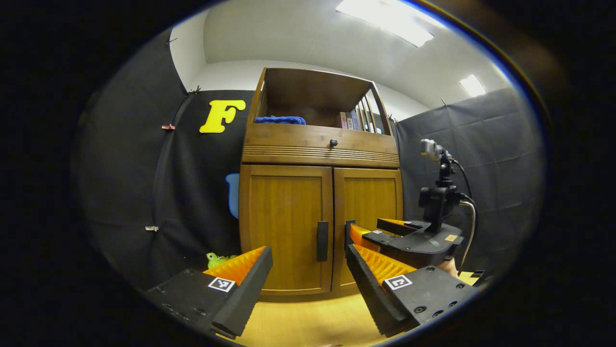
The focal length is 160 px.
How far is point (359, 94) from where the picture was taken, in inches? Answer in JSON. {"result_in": 30.7}
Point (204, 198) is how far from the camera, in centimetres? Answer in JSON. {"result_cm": 76.8}
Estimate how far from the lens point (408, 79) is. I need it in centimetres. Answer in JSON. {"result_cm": 156.7}
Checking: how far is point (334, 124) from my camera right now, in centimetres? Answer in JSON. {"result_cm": 92.8}
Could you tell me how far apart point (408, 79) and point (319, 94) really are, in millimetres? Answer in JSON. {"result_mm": 2087}
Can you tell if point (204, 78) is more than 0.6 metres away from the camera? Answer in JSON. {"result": true}
